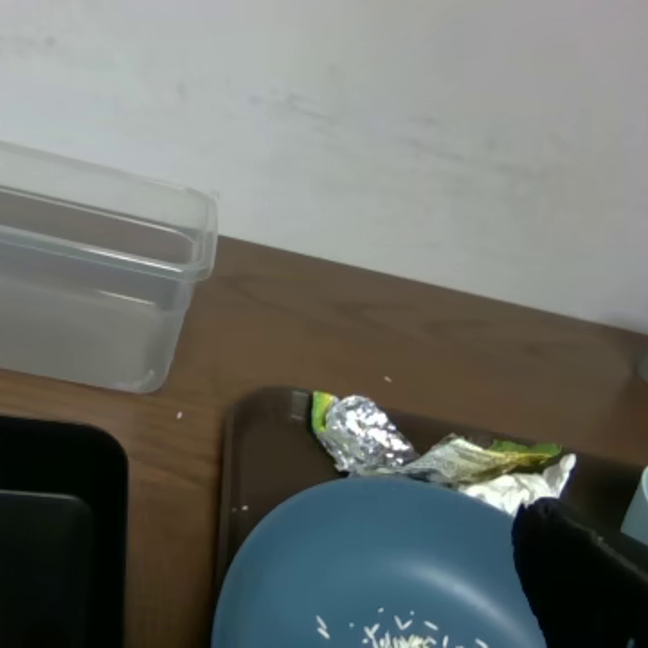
Measured along the approach axis, the fingertips are short of the dark-blue bowl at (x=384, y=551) by 0.144 meters.
In the wrist camera view, aligning the jaws with the dark-blue bowl takes a move of 0.074 meters right and 0.161 meters down.
